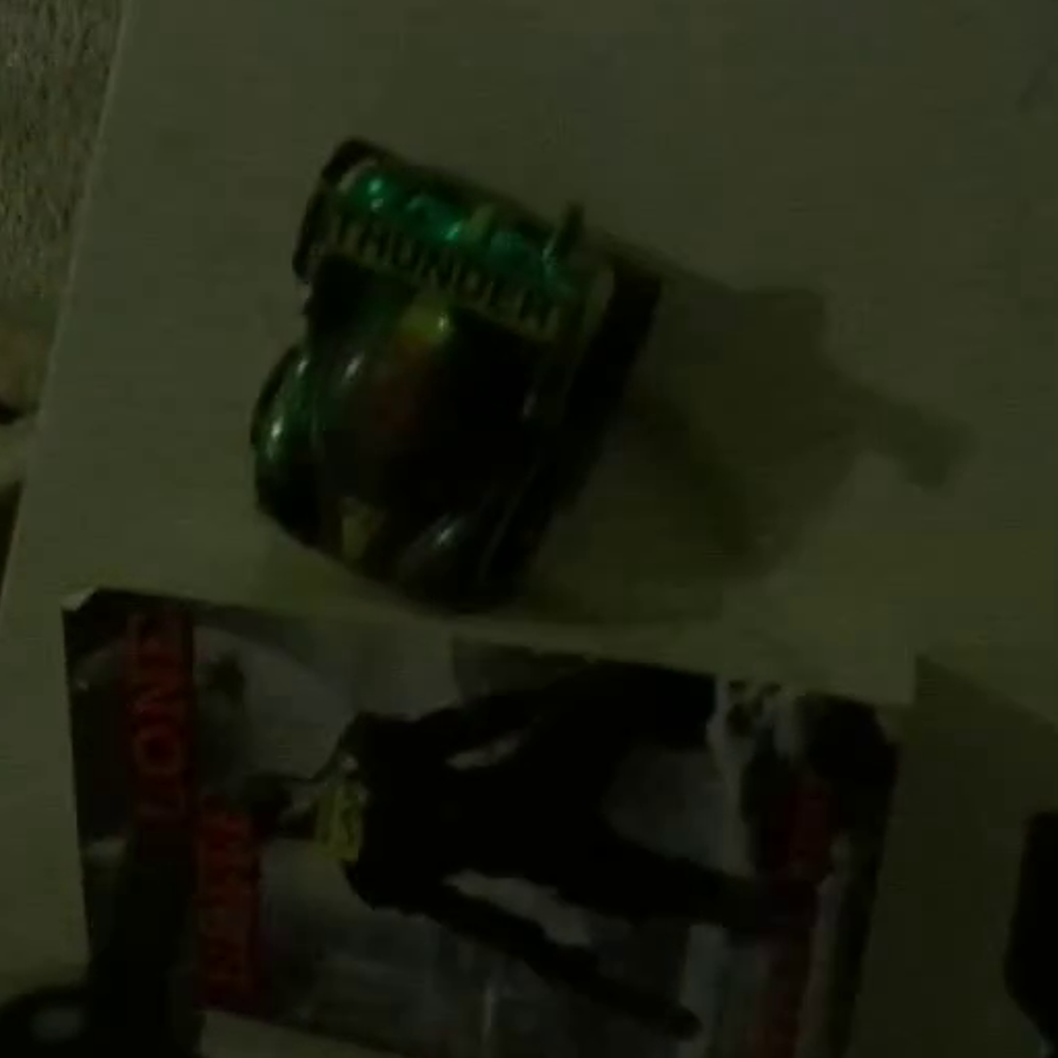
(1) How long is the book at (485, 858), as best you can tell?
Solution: 17.0 centimetres
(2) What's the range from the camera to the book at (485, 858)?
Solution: 31.7 centimetres
